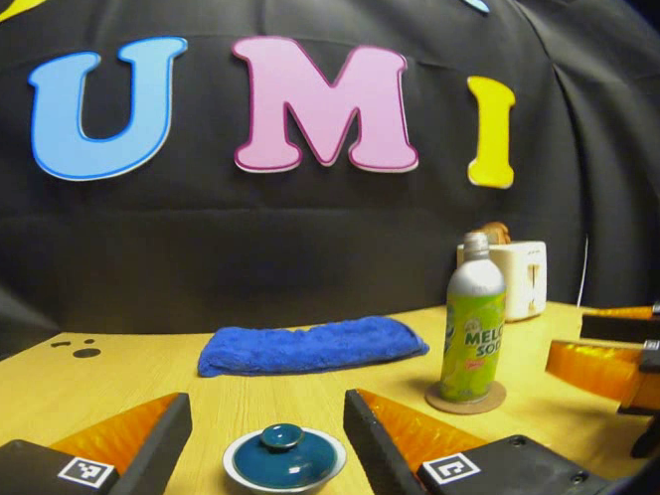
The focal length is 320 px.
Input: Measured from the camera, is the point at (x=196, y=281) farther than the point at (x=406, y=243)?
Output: No.
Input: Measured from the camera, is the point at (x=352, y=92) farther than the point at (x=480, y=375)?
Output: Yes.
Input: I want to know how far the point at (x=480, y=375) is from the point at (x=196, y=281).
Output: 50.0cm.
